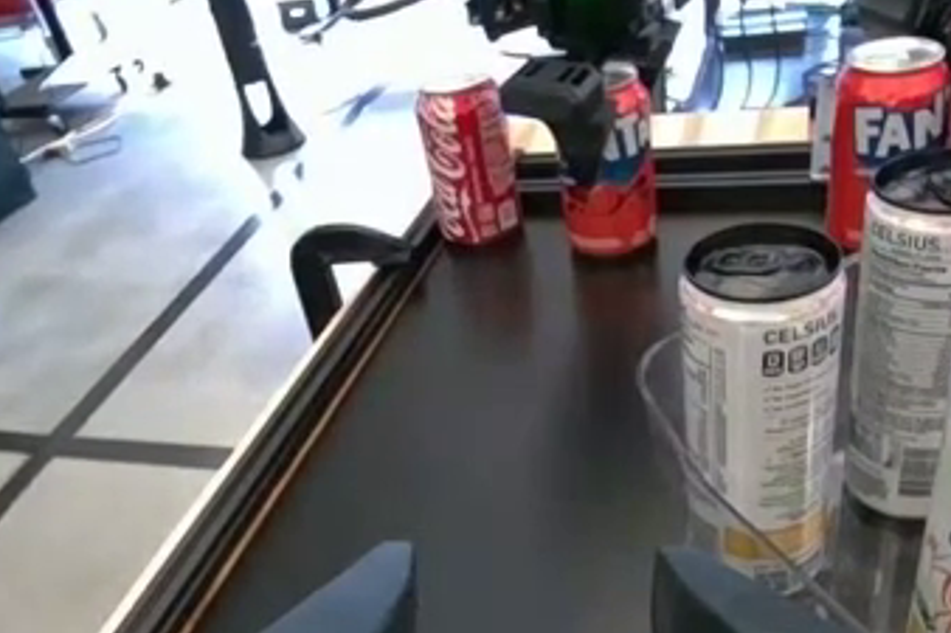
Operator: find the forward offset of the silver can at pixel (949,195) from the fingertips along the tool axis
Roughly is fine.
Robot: about 249 millimetres
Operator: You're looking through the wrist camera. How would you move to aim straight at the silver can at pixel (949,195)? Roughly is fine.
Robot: right 171 millimetres and up 23 millimetres
